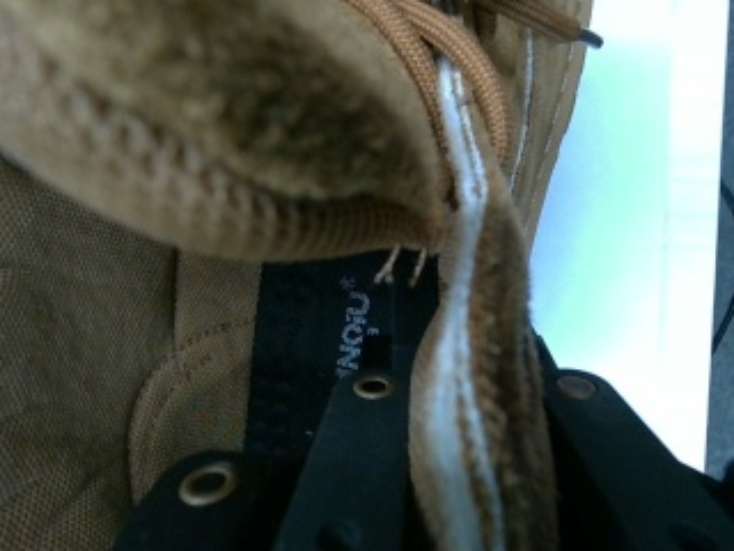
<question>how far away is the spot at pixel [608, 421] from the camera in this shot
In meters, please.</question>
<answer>0.066 meters</answer>
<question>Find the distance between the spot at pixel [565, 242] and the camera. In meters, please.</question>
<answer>0.286 meters</answer>
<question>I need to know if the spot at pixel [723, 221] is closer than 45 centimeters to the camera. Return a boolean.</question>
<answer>false</answer>
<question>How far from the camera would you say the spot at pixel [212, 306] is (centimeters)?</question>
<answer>16.8 centimeters</answer>
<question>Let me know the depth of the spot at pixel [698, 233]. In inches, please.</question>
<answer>10.6 inches</answer>
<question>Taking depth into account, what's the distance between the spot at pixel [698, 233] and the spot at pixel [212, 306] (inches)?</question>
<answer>10.3 inches</answer>
